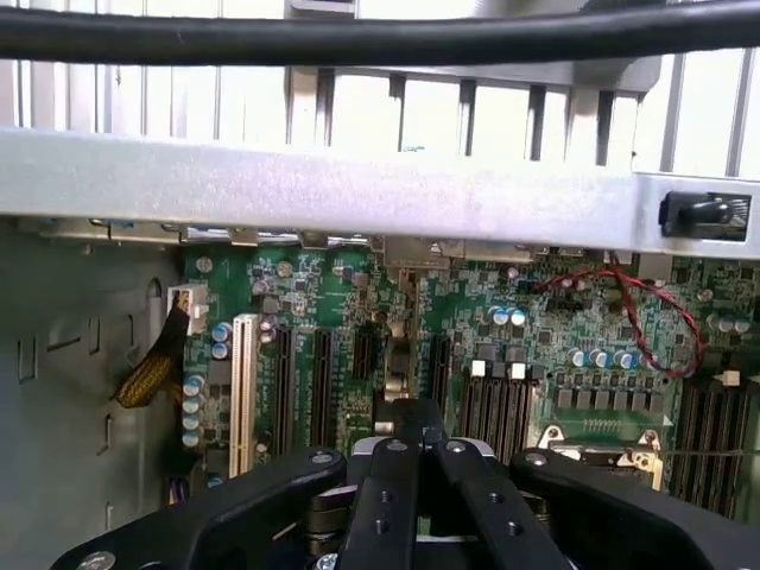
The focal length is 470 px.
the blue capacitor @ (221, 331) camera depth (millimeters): 240
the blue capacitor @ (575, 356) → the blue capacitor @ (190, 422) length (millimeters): 206
